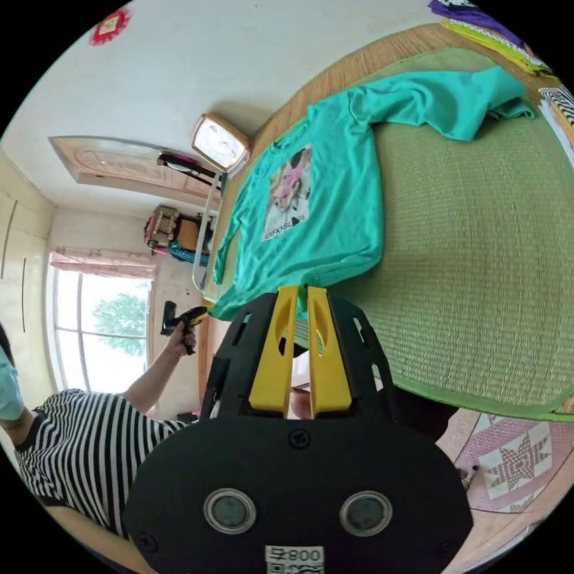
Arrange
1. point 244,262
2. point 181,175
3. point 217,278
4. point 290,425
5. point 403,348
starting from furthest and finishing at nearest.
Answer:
point 181,175 > point 217,278 > point 244,262 > point 403,348 > point 290,425

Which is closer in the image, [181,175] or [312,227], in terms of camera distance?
[312,227]

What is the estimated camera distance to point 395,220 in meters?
0.256

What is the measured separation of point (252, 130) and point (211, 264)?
862 millimetres

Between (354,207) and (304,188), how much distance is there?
19.5 cm

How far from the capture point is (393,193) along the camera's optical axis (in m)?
0.262

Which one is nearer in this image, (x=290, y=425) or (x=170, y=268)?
(x=290, y=425)

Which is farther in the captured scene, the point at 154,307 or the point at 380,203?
the point at 154,307

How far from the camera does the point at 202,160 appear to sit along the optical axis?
1178 millimetres

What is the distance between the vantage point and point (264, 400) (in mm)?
60

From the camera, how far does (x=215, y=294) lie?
0.956m

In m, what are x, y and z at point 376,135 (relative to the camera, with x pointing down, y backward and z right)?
(-0.320, -0.292, 0.183)

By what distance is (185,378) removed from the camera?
2.942 metres

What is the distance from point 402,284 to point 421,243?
6.6 centimetres

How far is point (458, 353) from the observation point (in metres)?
0.155

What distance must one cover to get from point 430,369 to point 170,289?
11.068 feet

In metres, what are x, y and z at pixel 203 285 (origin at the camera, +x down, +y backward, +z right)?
(-0.012, -1.194, -0.556)

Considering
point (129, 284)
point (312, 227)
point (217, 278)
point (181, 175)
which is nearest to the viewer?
point (312, 227)

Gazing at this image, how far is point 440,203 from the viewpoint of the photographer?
0.196 metres

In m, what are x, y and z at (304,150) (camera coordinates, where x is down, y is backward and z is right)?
(-0.413, -0.486, 0.048)

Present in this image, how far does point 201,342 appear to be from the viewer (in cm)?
314.7

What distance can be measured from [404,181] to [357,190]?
93 millimetres

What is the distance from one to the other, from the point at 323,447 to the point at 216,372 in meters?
0.049
